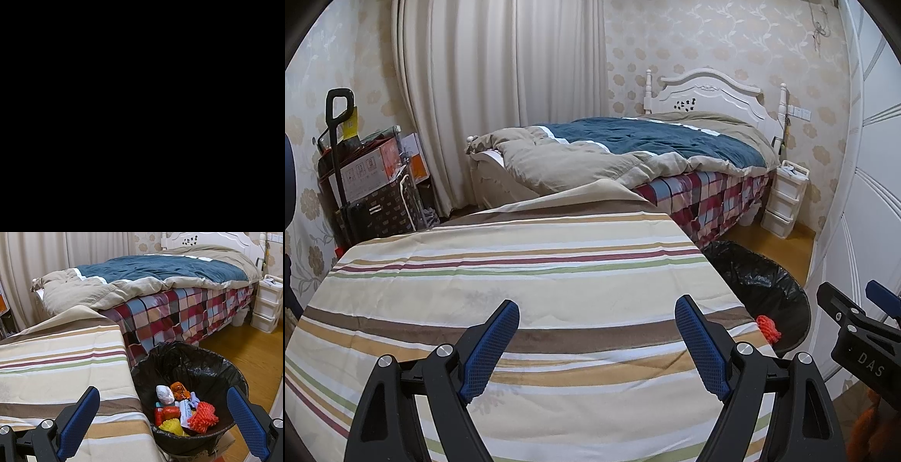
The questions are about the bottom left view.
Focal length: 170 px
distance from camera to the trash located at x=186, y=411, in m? 0.386 metres.
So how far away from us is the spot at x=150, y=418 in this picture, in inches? 15.3 inches.
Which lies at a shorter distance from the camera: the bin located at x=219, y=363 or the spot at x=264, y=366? The bin located at x=219, y=363.
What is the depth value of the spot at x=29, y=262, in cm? 147.4 centimetres.
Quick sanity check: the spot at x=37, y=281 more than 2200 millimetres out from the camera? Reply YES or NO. NO.
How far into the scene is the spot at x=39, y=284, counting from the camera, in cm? 114.5 centimetres.
